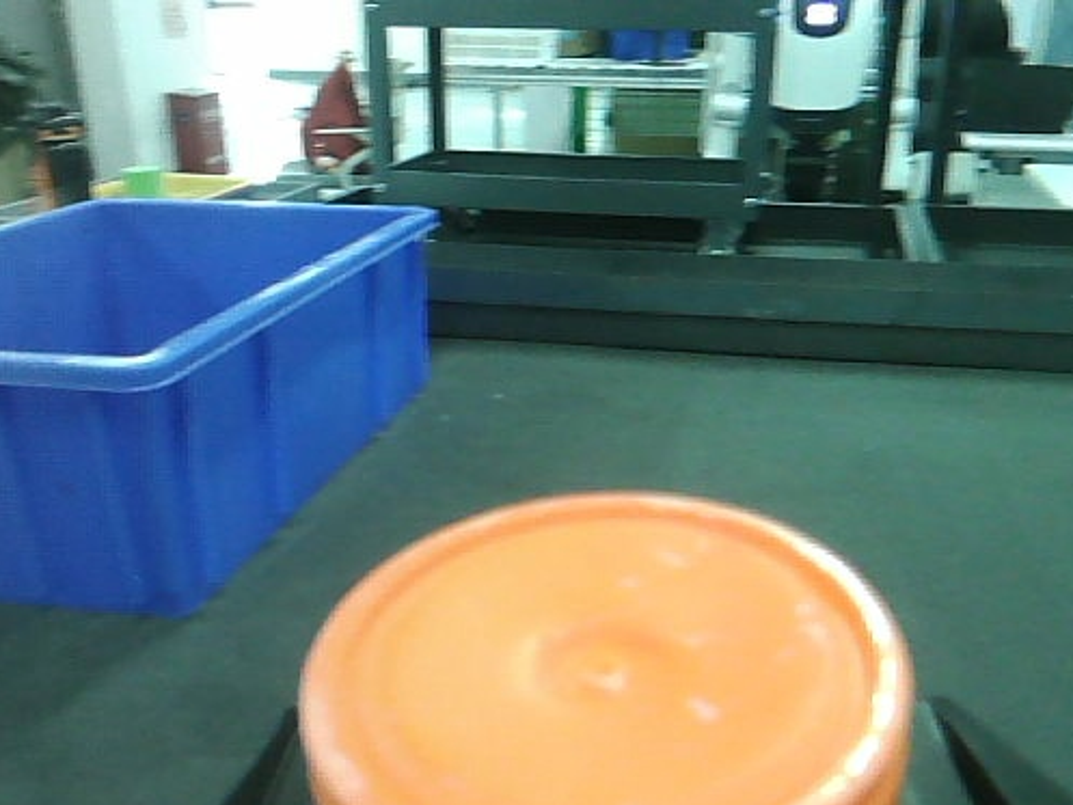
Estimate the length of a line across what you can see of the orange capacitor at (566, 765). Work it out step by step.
Actual span ≈ 4.6 cm
Opposite edges: (309, 765), (907, 765)
Span in pixels = 907 − 309 = 598 px
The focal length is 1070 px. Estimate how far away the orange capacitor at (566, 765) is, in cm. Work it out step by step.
Distance from the camera = focal length × actual span ÷ span in pixels = 1070 × 4.6 ÷ 598 = 8.2 cm
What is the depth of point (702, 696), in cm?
8.6
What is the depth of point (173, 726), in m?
0.563
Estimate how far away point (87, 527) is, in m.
0.616
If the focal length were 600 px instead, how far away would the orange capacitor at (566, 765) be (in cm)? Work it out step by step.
Distance from the camera = focal length × actual span ÷ span in pixels = 600 × 4.6 ÷ 598 = 4.6 cm
